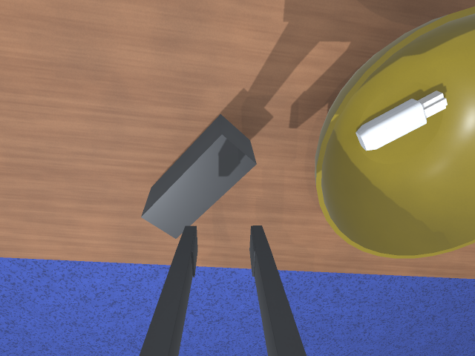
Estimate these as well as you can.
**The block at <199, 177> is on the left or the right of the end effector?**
Left.

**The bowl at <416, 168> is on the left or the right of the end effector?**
Right.

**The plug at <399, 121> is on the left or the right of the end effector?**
Right.

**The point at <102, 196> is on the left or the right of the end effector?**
Left.

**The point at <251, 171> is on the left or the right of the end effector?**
Right.

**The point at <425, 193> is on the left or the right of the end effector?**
Right.

